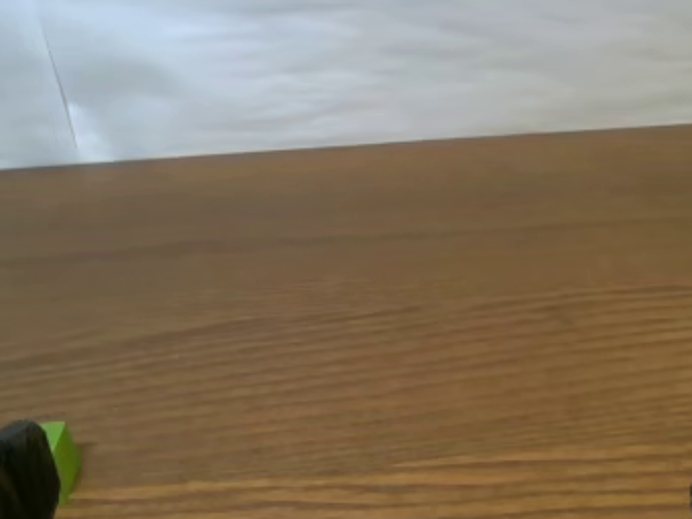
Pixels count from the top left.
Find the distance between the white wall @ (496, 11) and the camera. 56.5 centimetres.
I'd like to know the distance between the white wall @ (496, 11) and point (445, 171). 14.5 centimetres.
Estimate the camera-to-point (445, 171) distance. 56.8 centimetres.
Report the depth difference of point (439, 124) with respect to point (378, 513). 33.3 centimetres.
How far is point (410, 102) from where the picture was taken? 60.8 centimetres.
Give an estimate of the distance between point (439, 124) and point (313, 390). 34.7 centimetres.
